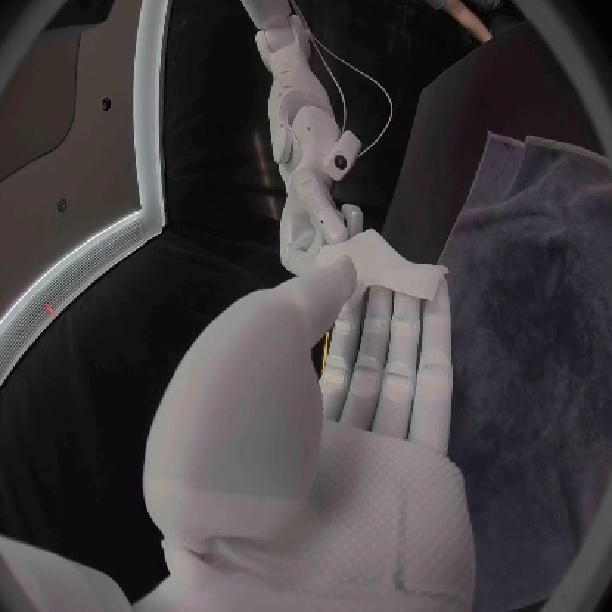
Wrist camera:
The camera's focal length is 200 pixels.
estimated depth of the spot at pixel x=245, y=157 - 107 centimetres
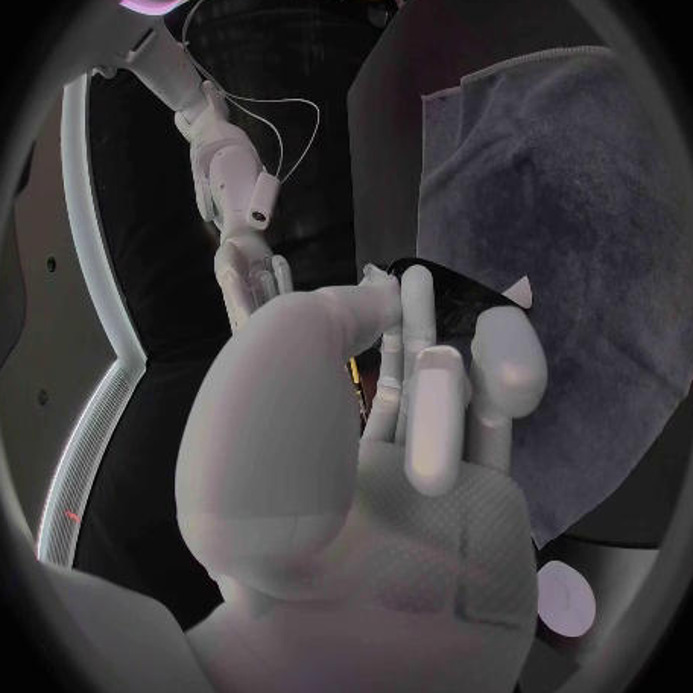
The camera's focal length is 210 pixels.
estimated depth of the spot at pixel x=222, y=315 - 117 centimetres
